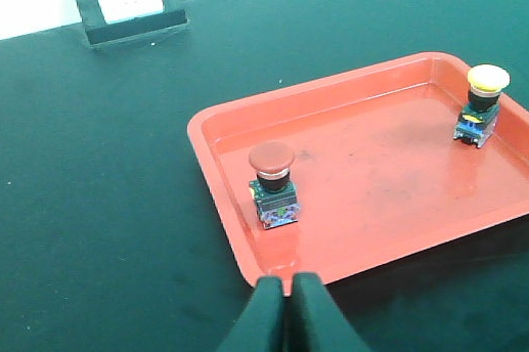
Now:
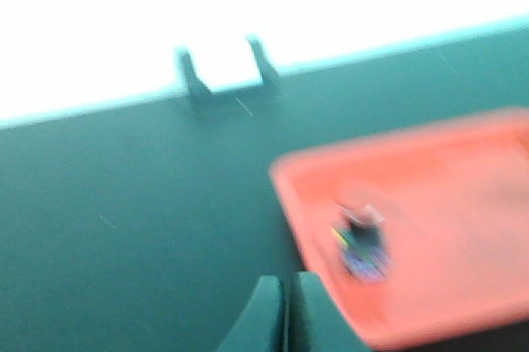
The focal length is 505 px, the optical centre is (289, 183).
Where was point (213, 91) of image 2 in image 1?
[110, 21]
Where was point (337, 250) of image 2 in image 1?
[251, 199]
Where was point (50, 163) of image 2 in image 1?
out of view
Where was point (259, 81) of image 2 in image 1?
[161, 9]
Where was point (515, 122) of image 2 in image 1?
[419, 57]
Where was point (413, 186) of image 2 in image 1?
[324, 127]
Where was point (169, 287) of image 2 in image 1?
[81, 250]
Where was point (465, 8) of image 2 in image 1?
out of view
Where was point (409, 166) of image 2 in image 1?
[320, 106]
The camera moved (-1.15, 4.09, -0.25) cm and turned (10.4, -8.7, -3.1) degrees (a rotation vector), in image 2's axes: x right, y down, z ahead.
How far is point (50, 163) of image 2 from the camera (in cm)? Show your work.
In image 1: out of view, so can't triangulate
Estimated depth ≈ 70.4 cm
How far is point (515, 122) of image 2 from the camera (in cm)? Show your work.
In image 1: (419, 57)
Lens distortion: small
With the camera's turn undone = (419, 57) rotated by (-10.4, 8.7, 3.1) degrees = (504, 157)
Shift in y = 157 − 122 = 35 px
Pixels from centre = 157 − 183 = -26 px
Depth = (focal length × move down − pixels from centre × move ahead) / shift = (505 × 4.09 − (-26) × (-0.25)) / 35 = (2065.45 − 6.5) / 35 = 2058.95 / 35 = 58.8 cm
